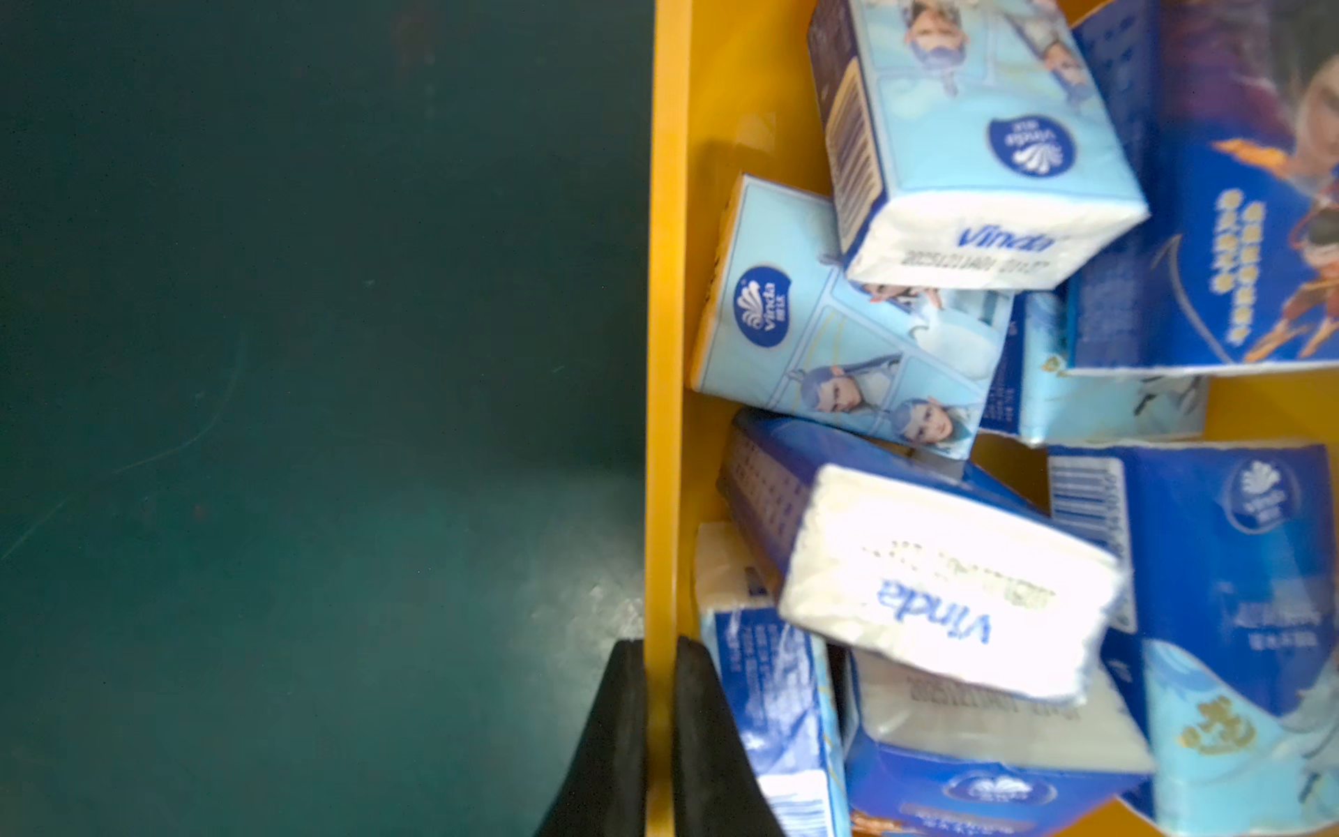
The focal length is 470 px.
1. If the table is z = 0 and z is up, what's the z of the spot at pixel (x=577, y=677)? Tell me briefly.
It's 0.0 cm up.
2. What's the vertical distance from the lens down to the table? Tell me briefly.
The camera is at 14.5 cm.
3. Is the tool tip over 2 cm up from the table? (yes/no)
yes
